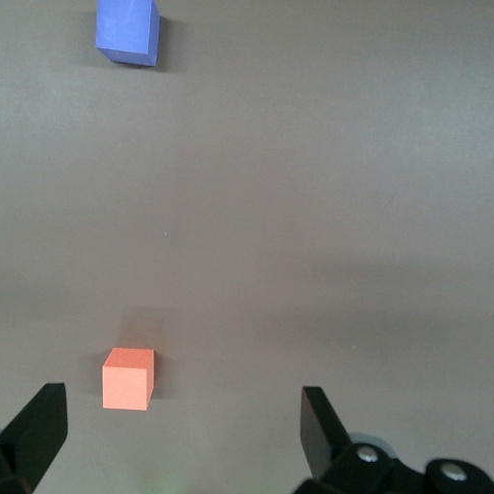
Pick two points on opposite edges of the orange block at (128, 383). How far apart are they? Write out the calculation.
Actual span ≈ 8.3 cm
Edge pixels: (128, 348), (128, 409)
Apparent span = 409 - 348 = 61 px
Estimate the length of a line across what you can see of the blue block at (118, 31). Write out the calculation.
Actual span ≈ 7.1 cm
Edge pixels: (97, 30), (159, 33)
Apparent span = sqrt((159 - 97)^2 + (33 - 30)^2) = 62 px
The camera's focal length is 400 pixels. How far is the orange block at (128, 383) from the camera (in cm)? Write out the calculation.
Depth = focal length * actual span / apparent span = 400 * 8.3 / 61 = 54.4 cm
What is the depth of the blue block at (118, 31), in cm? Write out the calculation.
Depth = focal length * actual span / apparent span = 400 * 7.1 / 62 = 45.8 cm
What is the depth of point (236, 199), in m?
0.538
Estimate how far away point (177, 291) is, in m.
0.567
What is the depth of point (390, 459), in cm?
10.1
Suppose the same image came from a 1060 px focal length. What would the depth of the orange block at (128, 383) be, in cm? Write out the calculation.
Depth = focal length * actual span / apparent span = 1060 * 8.3 / 61 = 144.2 cm
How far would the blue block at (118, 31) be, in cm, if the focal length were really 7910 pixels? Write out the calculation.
Depth = focal length * actual span / apparent span = 7910 * 7.1 / 62 = 905.8 cm
